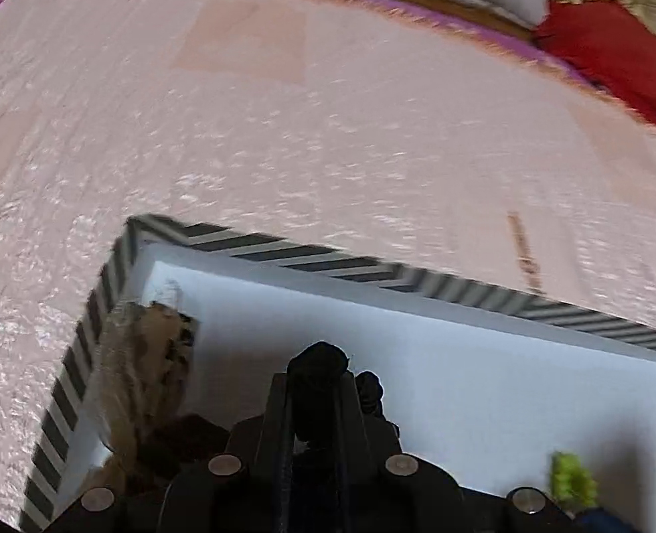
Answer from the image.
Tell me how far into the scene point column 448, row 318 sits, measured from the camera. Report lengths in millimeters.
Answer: Roughly 190 millimeters
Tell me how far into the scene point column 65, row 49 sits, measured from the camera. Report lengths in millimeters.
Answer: Roughly 264 millimeters
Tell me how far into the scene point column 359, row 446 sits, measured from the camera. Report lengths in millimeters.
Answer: Roughly 84 millimeters
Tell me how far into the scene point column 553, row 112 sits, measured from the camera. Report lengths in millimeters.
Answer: Roughly 334 millimeters
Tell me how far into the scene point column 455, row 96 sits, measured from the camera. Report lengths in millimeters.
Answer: Roughly 308 millimeters
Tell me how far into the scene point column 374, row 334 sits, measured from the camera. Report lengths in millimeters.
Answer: Roughly 184 millimeters
